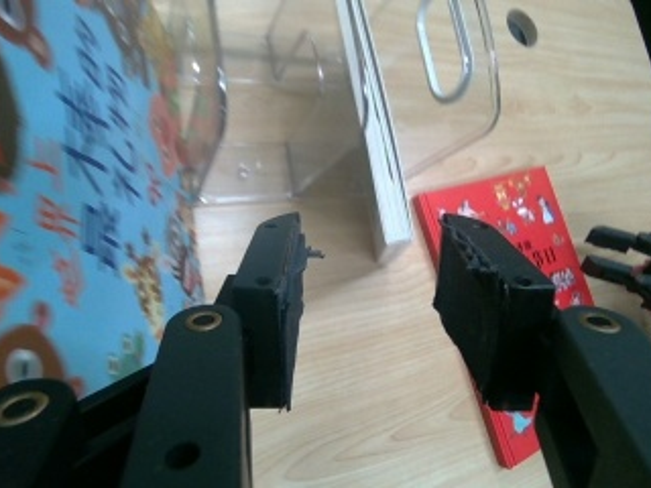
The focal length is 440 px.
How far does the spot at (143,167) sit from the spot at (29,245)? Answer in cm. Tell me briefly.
I'd say 11.2 centimetres.
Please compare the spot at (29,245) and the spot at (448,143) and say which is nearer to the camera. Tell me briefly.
The spot at (29,245) is nearer the lens.
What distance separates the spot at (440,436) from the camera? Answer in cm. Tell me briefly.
Around 36.1 centimetres.
